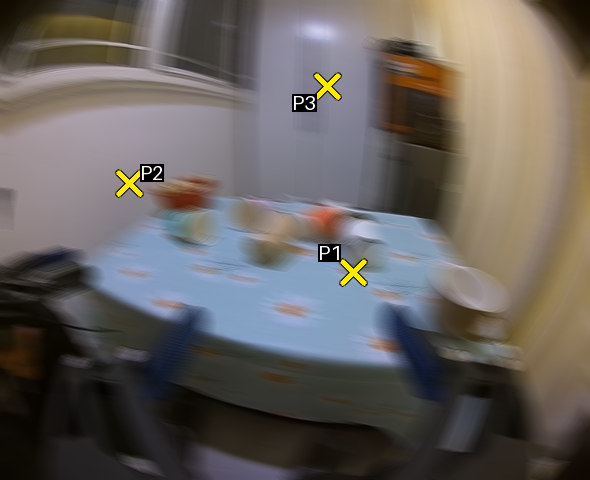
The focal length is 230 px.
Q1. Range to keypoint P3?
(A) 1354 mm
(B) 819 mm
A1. (A)

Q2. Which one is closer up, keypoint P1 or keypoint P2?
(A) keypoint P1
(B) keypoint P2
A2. (A)

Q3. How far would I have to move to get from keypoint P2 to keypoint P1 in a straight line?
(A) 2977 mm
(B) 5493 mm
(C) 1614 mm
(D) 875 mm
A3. (D)

